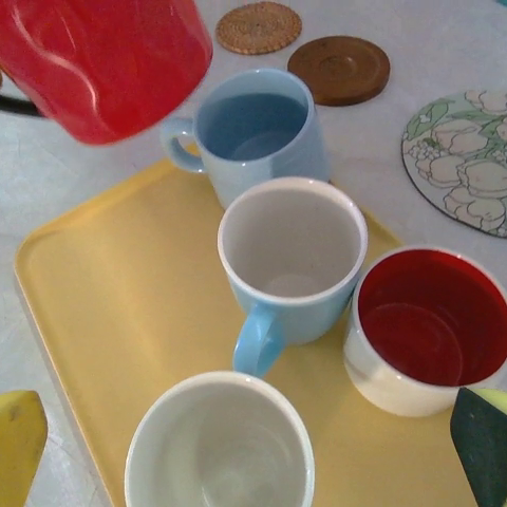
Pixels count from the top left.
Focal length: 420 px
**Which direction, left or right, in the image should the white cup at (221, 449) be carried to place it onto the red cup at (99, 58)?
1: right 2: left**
2: left

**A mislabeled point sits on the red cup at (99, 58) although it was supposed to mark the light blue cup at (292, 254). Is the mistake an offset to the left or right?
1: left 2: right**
1: left

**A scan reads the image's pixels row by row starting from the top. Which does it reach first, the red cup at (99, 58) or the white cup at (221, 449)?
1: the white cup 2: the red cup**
2: the red cup

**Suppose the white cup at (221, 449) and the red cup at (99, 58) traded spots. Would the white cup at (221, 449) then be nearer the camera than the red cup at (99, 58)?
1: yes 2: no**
1: yes

